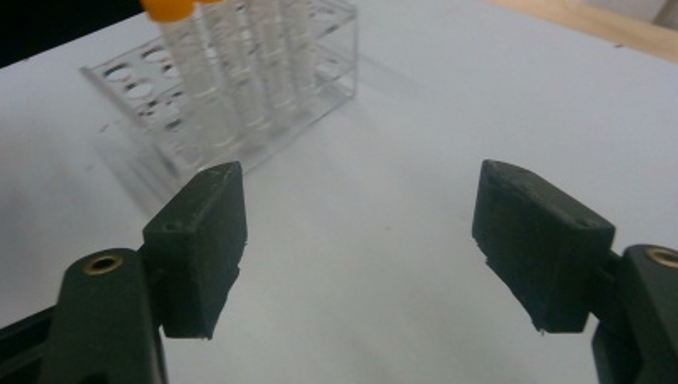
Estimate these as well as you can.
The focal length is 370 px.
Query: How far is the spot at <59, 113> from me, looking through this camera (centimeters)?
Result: roughly 29.4 cm
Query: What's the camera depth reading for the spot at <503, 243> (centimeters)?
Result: roughly 8.9 cm
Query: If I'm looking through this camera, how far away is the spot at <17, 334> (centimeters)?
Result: roughly 6.1 cm
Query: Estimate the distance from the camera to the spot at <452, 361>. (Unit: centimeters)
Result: roughly 17.4 cm
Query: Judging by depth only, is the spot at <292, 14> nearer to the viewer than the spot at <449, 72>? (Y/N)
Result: Y
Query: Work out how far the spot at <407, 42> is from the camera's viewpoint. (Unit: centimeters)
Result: roughly 33.8 cm
